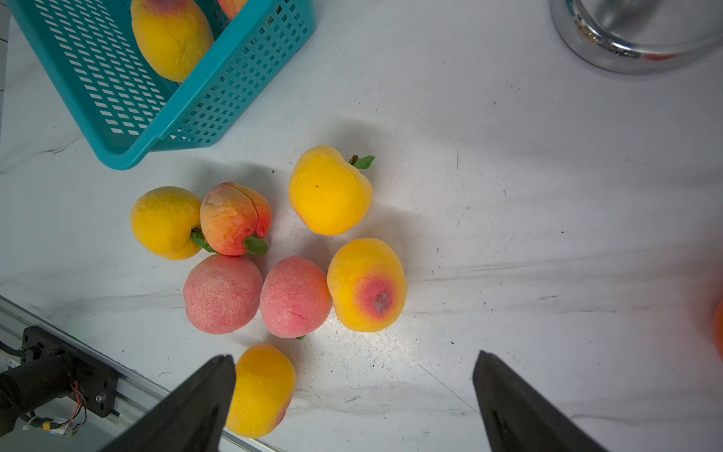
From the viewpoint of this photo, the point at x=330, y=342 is 29.3 cm away.
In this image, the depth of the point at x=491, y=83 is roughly 24.0 cm.
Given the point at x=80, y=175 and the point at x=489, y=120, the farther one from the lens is the point at x=80, y=175.
